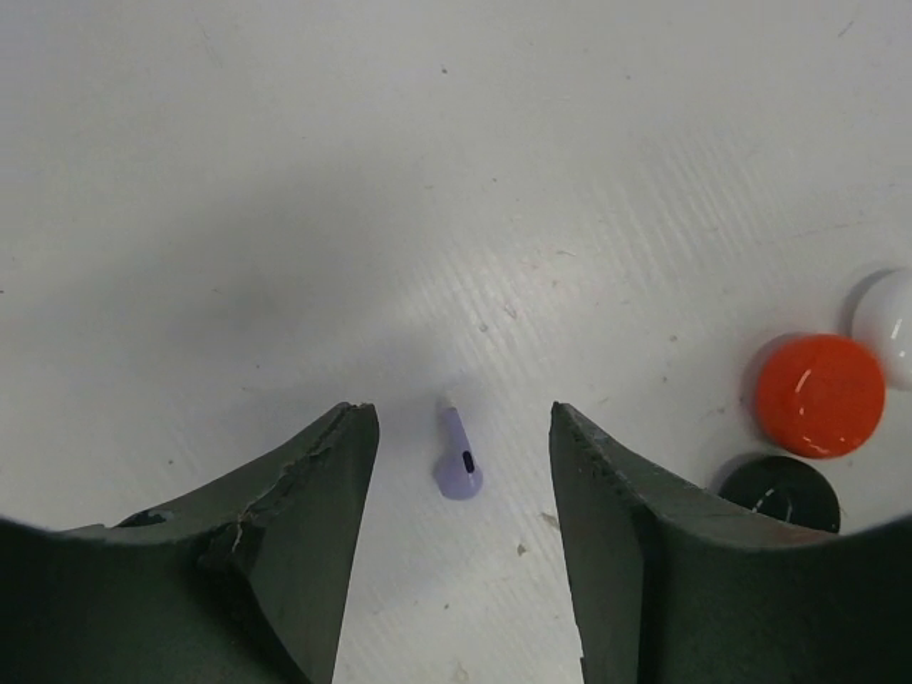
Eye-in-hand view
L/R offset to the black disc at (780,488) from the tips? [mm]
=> 121 to the right
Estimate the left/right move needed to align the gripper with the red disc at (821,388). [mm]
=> 136 to the right
